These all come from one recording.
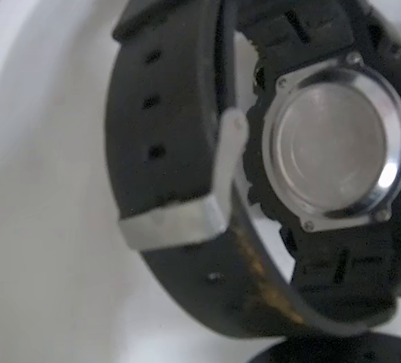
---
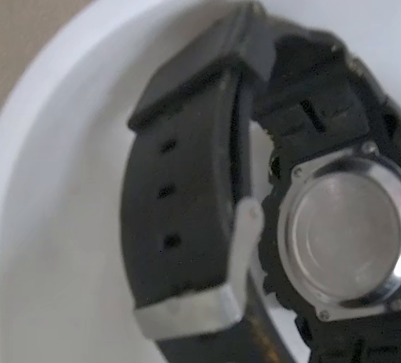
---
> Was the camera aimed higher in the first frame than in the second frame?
No
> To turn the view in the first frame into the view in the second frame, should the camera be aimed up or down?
Up
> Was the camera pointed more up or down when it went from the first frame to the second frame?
Up
